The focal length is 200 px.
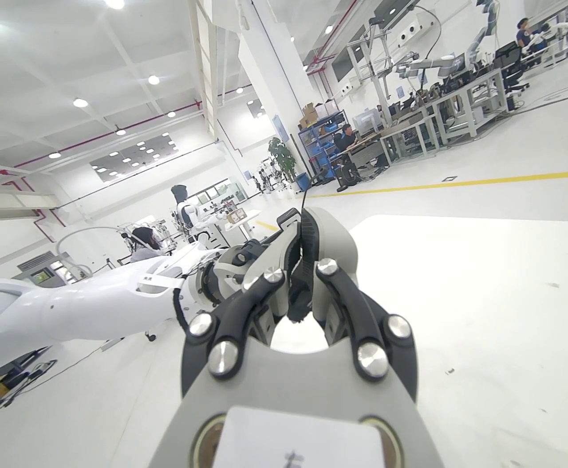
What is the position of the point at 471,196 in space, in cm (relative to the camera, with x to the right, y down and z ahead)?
(157.7, -21.1, 182.6)

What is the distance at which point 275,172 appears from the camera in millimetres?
5880

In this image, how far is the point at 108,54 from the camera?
3.812 metres

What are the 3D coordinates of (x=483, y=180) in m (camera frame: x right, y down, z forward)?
(1.804, -0.385, 1.963)

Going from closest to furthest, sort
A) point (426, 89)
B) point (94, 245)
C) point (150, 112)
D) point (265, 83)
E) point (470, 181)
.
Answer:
point (470, 181), point (426, 89), point (265, 83), point (94, 245), point (150, 112)

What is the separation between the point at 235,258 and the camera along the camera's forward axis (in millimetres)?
184

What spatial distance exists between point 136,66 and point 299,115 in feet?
12.134

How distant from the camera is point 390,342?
66mm

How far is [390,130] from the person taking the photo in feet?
12.128

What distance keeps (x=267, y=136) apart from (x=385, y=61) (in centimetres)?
372.8

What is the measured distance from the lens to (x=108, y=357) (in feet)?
7.762

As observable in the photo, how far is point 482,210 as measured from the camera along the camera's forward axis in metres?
1.583

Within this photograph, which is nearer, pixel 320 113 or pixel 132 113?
pixel 320 113

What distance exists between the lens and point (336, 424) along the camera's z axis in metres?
0.047

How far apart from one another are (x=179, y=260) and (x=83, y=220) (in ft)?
24.244

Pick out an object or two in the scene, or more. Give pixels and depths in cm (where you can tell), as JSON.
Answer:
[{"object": "table", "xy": [444, 289], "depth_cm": 36.7}, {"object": "zip tie", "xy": [303, 202]}]

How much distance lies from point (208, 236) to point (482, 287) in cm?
316.2

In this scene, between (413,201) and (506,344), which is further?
(413,201)
